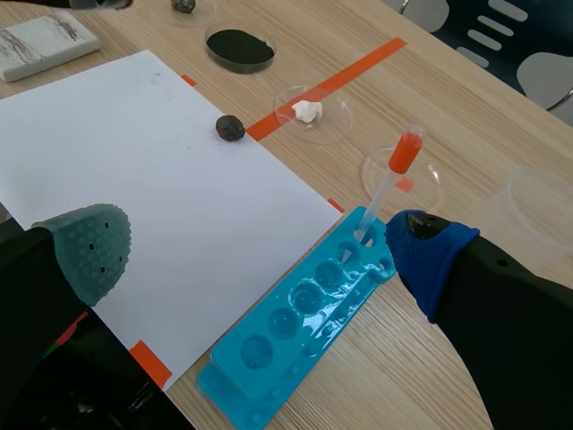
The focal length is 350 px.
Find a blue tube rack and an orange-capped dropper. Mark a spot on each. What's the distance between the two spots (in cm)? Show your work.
Blue tube rack: pixel (278, 357), depth ≈ 19.8 cm
Orange-capped dropper: pixel (386, 183), depth ≈ 20.7 cm
Gap across the image ≈ 11.8 cm
Depth gap = 20.7 - 19.8 = 0.9 cm
Straight-line distance = √(gap across the image² + depth gap²) = √(11.8² + 0.9²) = 11.8 cm
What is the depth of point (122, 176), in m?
0.31
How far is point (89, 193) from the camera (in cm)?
29.8
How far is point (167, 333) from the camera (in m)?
0.25
